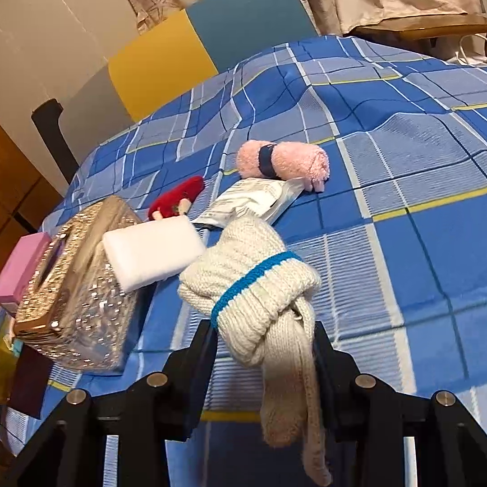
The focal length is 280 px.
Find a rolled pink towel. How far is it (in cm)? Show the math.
Position in the image: (285, 159)
Endpoints: (280, 180), (287, 141)
Apparent span = √((287 − 280)² + (180 − 141)²) = 40 px
True span ≈ 4.2 cm
Distance from the camera = focal length × true span / apparent span = 280 × 4.2 / 40 = 29.4 cm
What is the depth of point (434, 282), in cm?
16.7
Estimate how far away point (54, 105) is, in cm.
95.8
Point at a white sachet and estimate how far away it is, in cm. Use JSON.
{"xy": [253, 202], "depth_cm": 26.8}
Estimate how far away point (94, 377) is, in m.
0.242
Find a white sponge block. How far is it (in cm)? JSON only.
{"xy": [154, 254], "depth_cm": 23.9}
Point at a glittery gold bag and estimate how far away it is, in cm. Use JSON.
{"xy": [77, 290], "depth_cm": 19.6}
